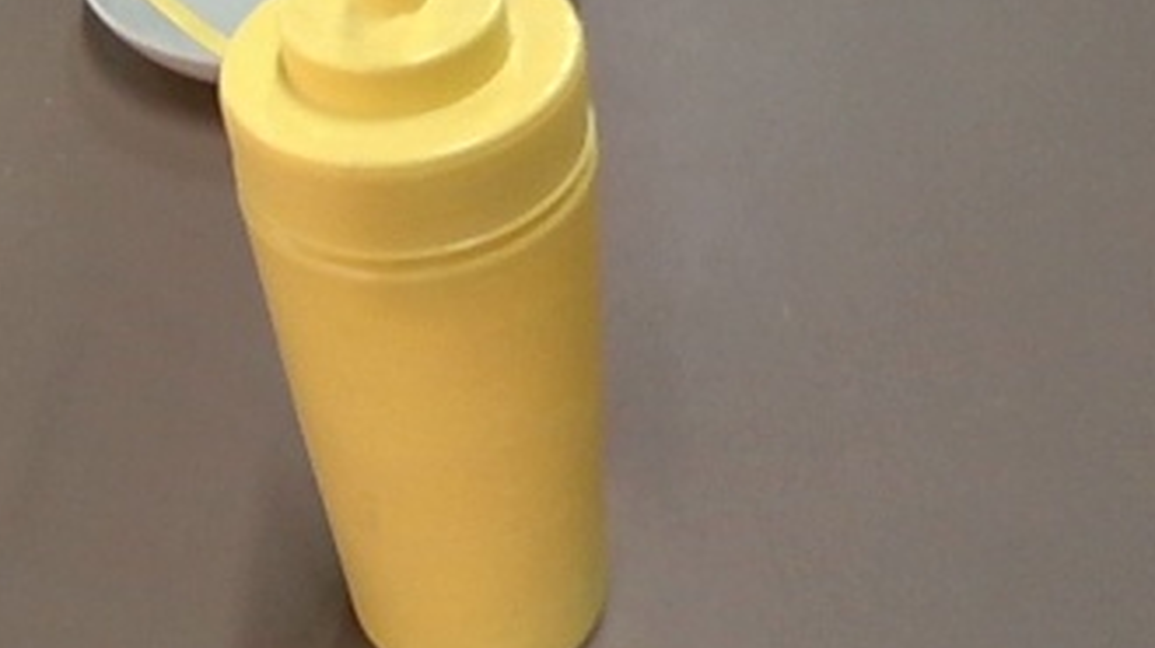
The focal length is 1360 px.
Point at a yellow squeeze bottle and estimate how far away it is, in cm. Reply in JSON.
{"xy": [404, 92], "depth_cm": 20.5}
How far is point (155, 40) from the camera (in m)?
0.491
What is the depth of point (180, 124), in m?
0.480
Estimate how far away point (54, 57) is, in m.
0.518
